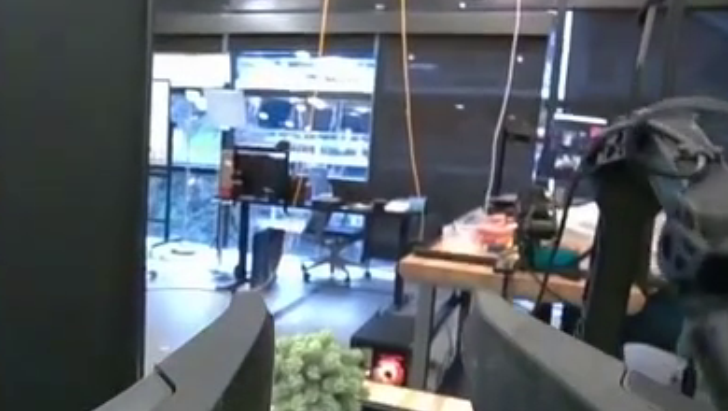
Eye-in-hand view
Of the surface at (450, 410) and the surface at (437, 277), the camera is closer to the surface at (450, 410).
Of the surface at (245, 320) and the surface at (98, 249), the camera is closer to the surface at (245, 320).
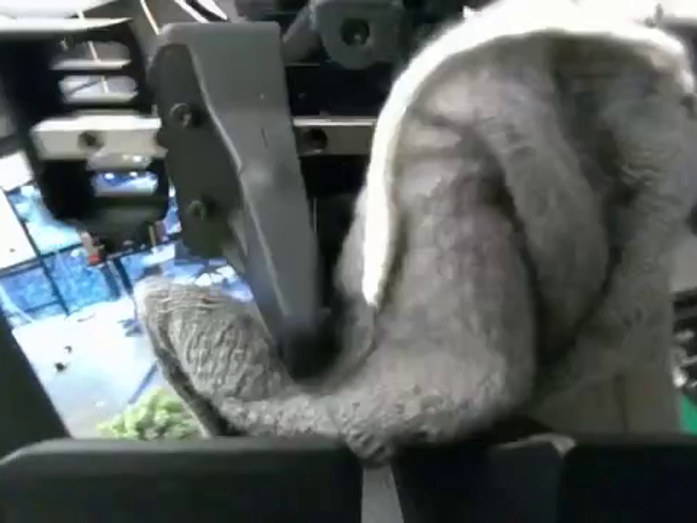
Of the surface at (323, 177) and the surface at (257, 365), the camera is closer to the surface at (257, 365).
